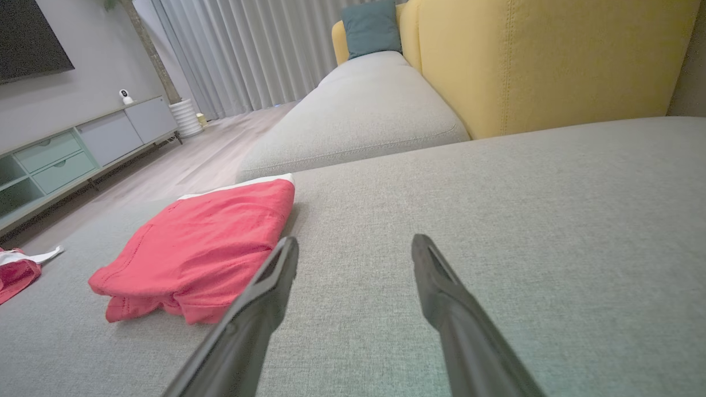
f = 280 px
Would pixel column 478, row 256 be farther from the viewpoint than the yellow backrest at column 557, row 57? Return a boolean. false
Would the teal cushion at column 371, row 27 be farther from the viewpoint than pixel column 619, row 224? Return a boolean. true
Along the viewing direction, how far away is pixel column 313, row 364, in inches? 6.3 inches
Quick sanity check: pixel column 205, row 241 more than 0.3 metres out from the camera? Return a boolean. false
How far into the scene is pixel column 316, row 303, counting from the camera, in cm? 19.5 centimetres
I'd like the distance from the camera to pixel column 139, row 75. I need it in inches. 112.4 inches
